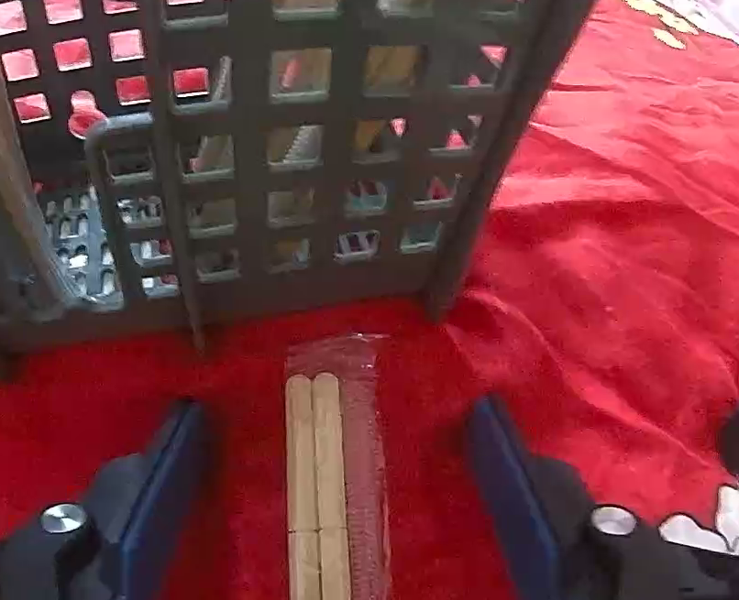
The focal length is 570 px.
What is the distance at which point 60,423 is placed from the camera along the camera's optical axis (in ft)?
0.341

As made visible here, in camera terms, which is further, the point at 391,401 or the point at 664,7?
the point at 664,7

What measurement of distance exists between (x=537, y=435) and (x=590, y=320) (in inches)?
1.35

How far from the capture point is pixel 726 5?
38.0cm

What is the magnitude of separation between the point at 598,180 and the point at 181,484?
13.5cm

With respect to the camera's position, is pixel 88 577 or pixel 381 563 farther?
pixel 381 563

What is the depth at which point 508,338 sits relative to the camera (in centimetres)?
13.0

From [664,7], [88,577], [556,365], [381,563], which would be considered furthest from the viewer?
[664,7]

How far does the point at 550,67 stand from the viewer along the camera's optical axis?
8.3cm

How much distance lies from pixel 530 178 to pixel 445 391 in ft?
0.222

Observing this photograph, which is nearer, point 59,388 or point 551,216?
point 59,388

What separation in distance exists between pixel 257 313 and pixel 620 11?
0.850ft

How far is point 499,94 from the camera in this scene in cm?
8.7

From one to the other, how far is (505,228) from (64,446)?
0.380ft

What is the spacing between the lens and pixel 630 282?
14.2 centimetres

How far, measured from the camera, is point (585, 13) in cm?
7.3

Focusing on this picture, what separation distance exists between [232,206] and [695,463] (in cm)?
12.4

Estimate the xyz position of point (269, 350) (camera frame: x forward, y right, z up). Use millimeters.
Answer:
(123, -22, -11)

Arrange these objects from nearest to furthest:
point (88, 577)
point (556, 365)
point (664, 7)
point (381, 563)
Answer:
point (88, 577)
point (381, 563)
point (556, 365)
point (664, 7)

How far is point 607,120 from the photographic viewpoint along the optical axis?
170mm

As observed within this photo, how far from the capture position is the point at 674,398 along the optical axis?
0.130 meters

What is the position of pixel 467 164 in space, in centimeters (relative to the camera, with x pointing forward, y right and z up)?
(10.1, 1.8, 2.5)

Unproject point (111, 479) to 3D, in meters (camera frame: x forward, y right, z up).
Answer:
(0.084, -0.042, -0.030)
